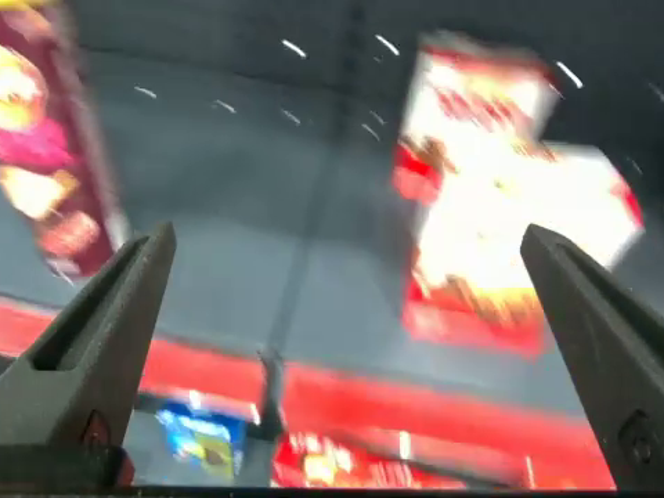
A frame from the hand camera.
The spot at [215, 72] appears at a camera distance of 46.3 centimetres.
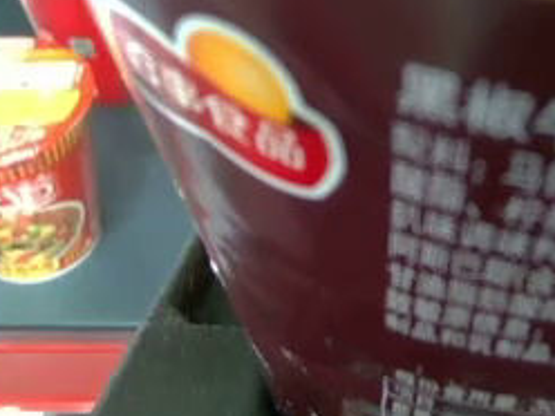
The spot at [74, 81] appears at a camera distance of 36.4 centimetres.
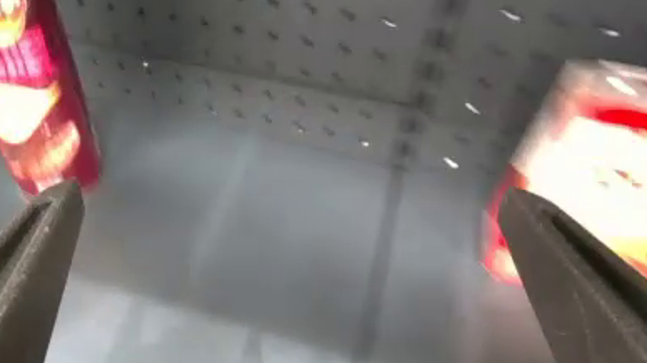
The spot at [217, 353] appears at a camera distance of 32.3 centimetres.
